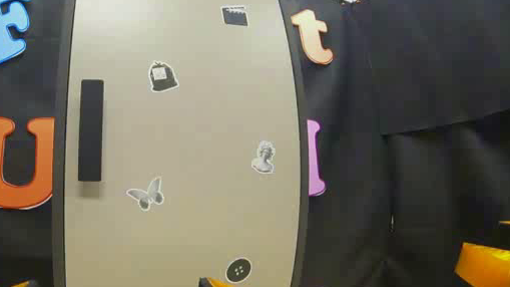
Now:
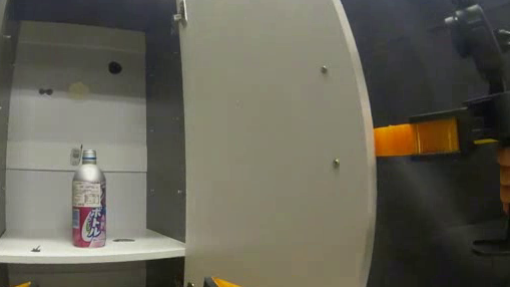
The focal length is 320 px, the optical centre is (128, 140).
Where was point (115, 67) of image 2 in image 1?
hidden
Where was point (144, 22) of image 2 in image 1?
hidden
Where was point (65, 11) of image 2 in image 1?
out of view
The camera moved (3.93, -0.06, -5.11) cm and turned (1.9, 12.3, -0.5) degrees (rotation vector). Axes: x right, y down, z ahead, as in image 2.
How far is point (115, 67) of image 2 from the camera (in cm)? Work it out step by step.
In image 1: hidden, so can't triangulate
Depth by eye ≈ 83.3 cm
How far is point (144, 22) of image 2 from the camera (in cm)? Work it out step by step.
In image 1: hidden, so can't triangulate
Depth by eye ≈ 78.2 cm
